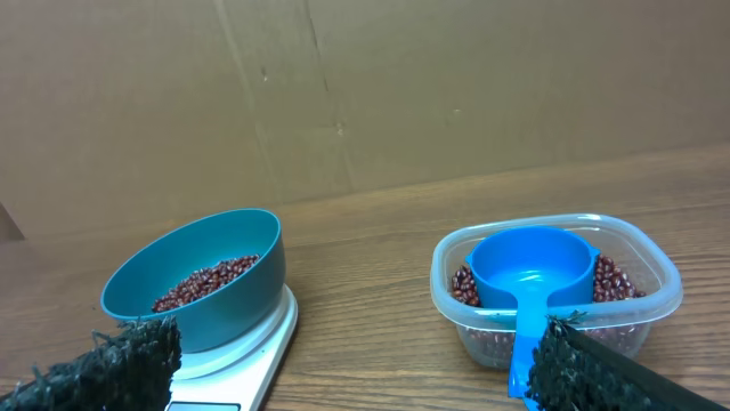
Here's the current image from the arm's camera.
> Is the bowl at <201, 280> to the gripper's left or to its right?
Left.
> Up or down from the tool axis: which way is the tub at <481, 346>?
Down.
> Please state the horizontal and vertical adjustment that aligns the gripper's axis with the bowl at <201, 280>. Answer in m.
0.172 m to the left, then 0.165 m down.
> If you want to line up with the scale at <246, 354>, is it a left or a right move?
Left.
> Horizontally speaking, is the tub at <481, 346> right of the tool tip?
Yes.
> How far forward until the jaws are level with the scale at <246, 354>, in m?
0.162 m.
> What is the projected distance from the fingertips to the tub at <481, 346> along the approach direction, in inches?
5.0 in.
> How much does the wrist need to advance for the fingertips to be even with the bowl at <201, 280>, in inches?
9.8 in.
